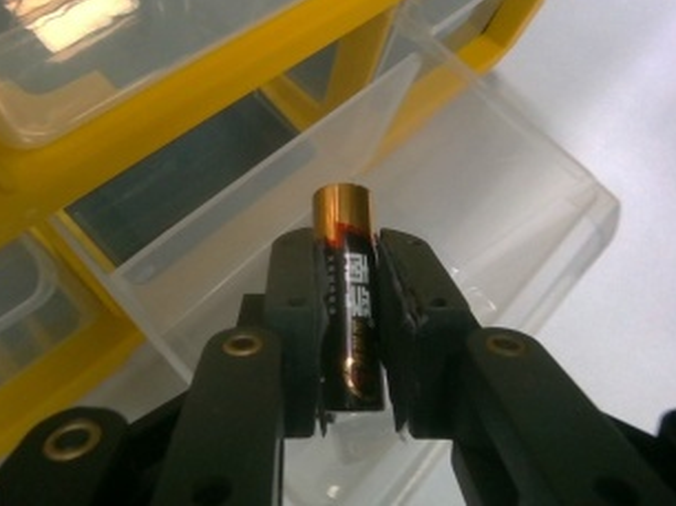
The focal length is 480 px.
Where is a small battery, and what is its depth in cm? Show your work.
Pixel: (343, 246)
Edges: (343, 184), (353, 409)
Size in the image = √((353 − 343)² + (409 − 184)²) = 225 px
Actual size ≈ 4.4 cm
Distance = focal length × actual size / size in the image = 480 × 4.4 / 225 = 9.4 cm
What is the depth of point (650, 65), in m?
0.31
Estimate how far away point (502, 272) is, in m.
0.24
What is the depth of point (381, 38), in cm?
15.9
